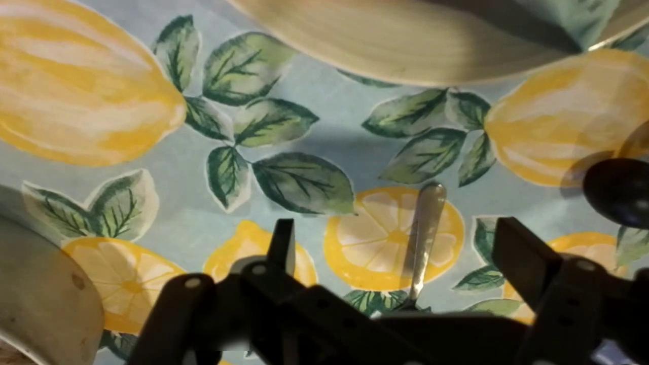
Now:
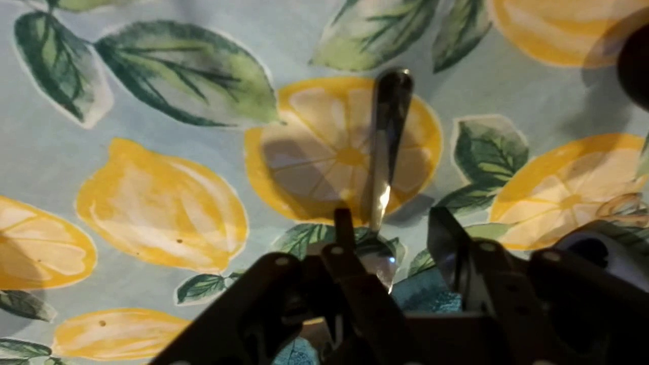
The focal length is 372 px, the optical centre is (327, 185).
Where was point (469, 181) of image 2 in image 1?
[486, 263]
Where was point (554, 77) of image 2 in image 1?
[541, 192]
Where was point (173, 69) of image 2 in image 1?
[294, 178]
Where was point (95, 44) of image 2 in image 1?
[253, 163]
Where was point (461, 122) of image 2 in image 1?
[478, 219]
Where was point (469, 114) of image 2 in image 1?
[483, 214]
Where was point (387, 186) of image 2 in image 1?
[425, 261]
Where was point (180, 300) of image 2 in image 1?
[248, 352]
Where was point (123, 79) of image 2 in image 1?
[261, 183]
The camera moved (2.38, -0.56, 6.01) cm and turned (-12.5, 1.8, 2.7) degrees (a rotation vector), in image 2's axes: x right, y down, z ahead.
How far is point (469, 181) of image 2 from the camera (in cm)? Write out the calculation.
Same point in image 1: (486, 263)
Lens distortion: small
Corrected for the turn = (486, 263) rotated by (12.5, -1.8, -2.7) degrees = (471, 173)
Parallax in y = 173 - 181 = -8 px, too small to triangulate
Depth ~ 16.2 cm
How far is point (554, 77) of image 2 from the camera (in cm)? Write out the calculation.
Same point in image 1: (541, 192)
Lens distortion: small
Corrected for the turn = (541, 192) rotated by (12.5, -1.8, -2.7) degrees = (529, 100)
Parallax in x = 529 - 554 = -25 px
Pixels from centre = 529 - 327 = 202 px
Depth = (focal length * move right - pixels from centre * move ahead) / parallax = (372 * 2.38 - 202 * 6.01) / (-25) = (885.36 - 1214.02) / (-25) = -328.66 / (-25) = 13.1 cm
